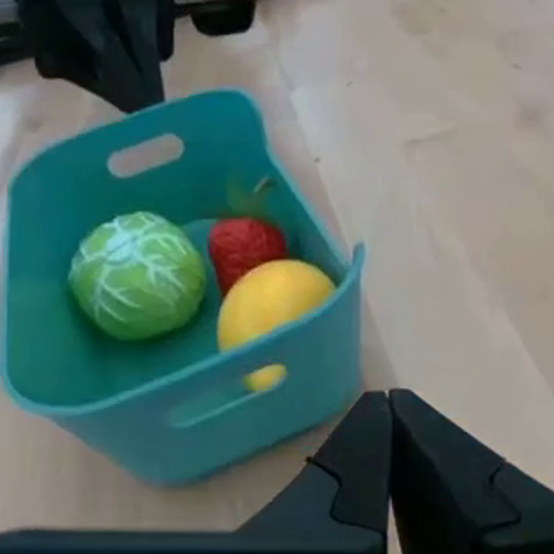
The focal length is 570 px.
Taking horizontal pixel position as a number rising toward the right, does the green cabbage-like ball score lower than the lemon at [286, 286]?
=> Yes.
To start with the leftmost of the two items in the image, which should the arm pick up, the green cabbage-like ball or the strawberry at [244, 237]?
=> The green cabbage-like ball.
